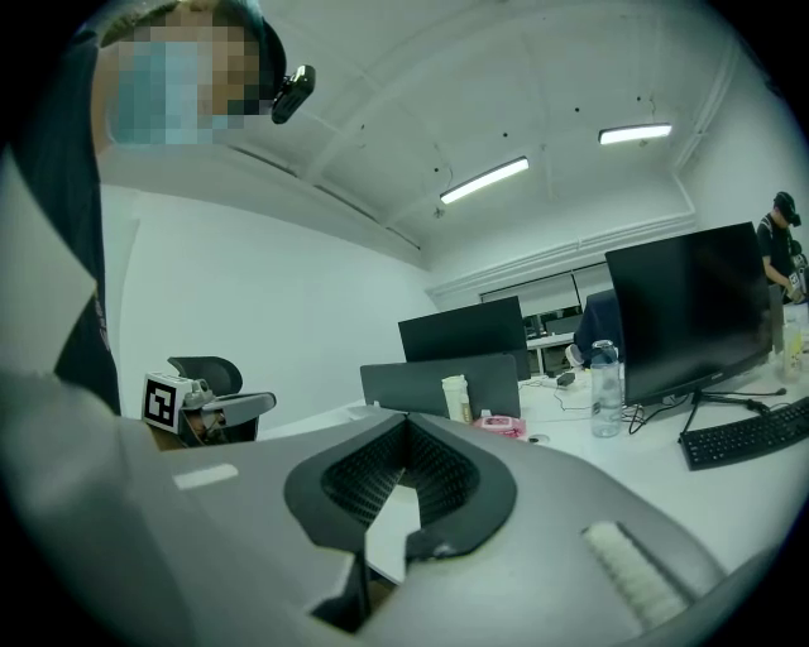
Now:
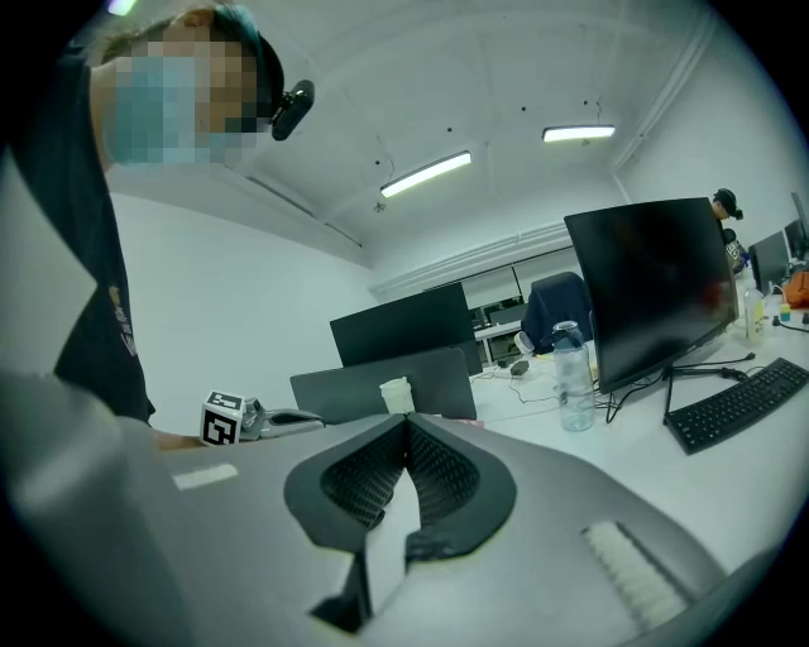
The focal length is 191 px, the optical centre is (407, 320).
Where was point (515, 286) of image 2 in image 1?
[574, 294]
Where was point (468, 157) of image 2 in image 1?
[525, 162]
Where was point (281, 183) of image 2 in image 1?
[346, 191]
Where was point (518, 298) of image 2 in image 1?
[577, 308]
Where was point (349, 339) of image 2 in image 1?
[414, 338]
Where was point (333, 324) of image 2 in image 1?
[400, 324]
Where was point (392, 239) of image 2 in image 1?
[450, 243]
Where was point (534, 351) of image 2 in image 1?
[583, 365]
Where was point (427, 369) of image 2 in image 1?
[481, 371]
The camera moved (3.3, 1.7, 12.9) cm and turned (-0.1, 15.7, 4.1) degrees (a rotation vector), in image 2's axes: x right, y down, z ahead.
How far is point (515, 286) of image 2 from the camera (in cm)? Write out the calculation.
Match in image 1: (574, 294)
Lens distortion: too large to triangulate
Depth ~ 319.3 cm
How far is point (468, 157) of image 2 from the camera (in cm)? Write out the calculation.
Match in image 1: (525, 162)
Lens distortion: too large to triangulate
Depth ~ 173.6 cm
